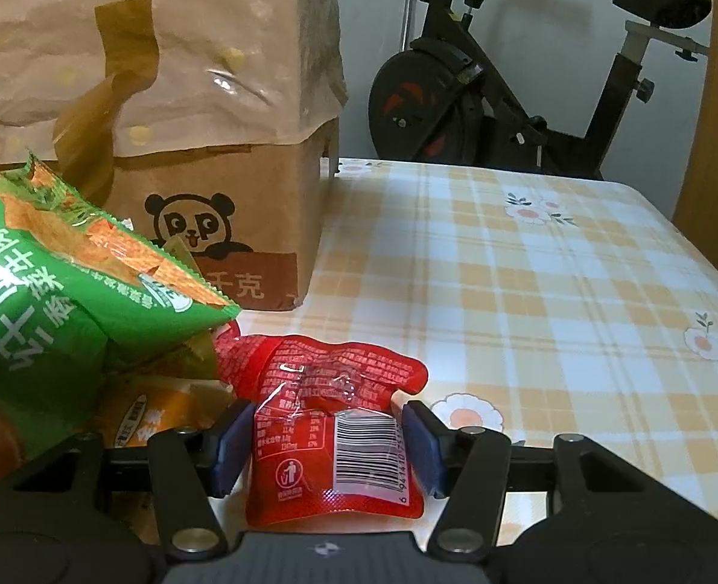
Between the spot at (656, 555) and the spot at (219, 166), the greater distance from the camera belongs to the spot at (219, 166).
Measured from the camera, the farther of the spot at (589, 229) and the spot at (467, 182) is the spot at (467, 182).
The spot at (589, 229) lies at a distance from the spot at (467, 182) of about 125 mm.
